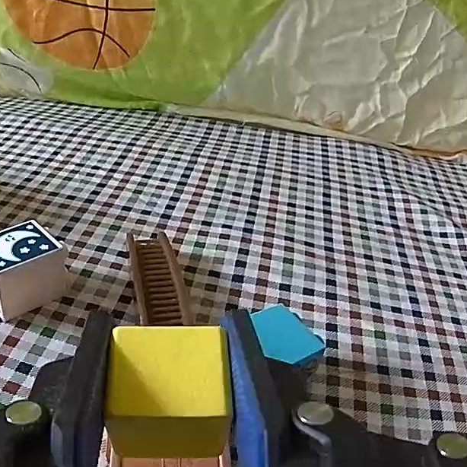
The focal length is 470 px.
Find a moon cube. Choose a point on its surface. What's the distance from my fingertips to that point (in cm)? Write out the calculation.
Where the fingertips would meet: at (168, 331), depth ≈ 12.9 cm
Moon cube: at (21, 261), depth ≈ 20.9 cm
Forward = object depth - fingertip depth = 20.9 - 12.9 = 8.0 cm
Right of the fingertips ≈ -6.7 cm
Down from the fingertips ≈ -0.9 cm
Distance = √(forward² + right² + down²) = √(8.0² + (-6.7)² + (-0.9)²) = 10.5 cm
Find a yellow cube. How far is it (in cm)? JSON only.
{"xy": [169, 377], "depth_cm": 9.8}
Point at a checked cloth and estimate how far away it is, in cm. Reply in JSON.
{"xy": [465, 295], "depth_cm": 24.9}
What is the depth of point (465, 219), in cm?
32.5
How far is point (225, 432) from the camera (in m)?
0.096
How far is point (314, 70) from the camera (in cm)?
40.3
